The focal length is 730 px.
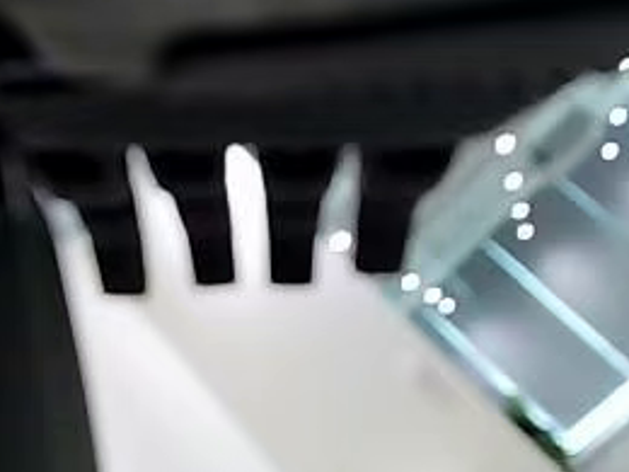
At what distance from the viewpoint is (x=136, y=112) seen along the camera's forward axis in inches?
2.52

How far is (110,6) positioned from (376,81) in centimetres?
2.2

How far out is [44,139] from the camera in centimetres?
6.9

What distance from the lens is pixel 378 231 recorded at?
0.134 meters

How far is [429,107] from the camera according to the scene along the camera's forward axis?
67 mm

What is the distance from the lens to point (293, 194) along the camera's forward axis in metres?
0.115

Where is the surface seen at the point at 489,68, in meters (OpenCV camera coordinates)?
(0.014, -0.013, 0.059)

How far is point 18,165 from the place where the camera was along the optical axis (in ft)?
0.227

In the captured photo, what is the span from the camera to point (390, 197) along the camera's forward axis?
0.393 ft

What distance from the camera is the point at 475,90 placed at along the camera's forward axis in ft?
0.207

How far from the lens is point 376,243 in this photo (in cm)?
13.7

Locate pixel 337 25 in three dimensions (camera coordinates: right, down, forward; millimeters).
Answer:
(2, -15, 52)

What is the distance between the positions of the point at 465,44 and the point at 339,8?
1.1 cm

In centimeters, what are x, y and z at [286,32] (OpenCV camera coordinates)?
(-0.2, -1.4, 5.3)
